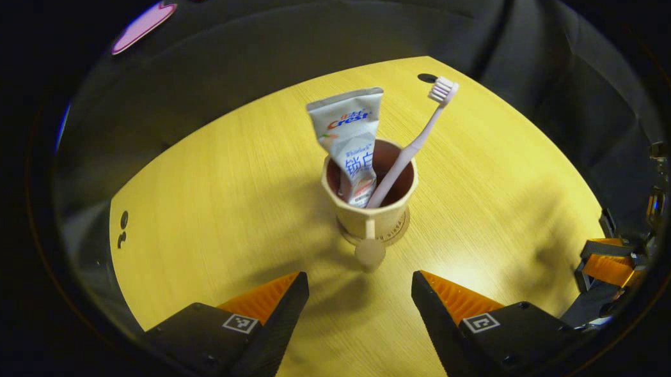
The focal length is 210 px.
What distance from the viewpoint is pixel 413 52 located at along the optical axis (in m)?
0.403

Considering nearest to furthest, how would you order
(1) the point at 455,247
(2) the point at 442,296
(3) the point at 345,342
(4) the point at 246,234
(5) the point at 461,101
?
1. (2) the point at 442,296
2. (3) the point at 345,342
3. (1) the point at 455,247
4. (4) the point at 246,234
5. (5) the point at 461,101

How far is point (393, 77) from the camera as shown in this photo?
0.394m

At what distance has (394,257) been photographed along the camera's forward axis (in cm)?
22.4

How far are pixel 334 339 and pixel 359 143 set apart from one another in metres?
0.246

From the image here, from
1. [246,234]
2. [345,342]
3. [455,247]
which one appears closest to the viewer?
[345,342]

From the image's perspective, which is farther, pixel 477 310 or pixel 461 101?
pixel 461 101

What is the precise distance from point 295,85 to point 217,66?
0.198m

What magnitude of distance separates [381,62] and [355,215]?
49.5 centimetres

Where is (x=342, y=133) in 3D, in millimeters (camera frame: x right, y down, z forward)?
(4, -41, 130)

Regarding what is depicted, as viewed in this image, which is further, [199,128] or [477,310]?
[199,128]

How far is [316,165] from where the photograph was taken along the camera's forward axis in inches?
11.77

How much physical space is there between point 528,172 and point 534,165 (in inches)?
1.40

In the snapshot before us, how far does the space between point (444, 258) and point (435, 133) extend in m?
0.227

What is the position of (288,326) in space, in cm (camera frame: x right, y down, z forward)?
(-3.0, 9.1, 9.2)

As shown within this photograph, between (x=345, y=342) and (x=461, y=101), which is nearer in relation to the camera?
(x=345, y=342)

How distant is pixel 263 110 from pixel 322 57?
0.178 m

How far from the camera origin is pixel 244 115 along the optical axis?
381mm

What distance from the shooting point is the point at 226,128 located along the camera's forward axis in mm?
371

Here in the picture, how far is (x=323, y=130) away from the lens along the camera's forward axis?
0.122 meters

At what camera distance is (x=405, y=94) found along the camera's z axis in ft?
1.187

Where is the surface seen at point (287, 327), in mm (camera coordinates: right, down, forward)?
(-31, 90, 90)

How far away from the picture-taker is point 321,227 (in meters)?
0.253
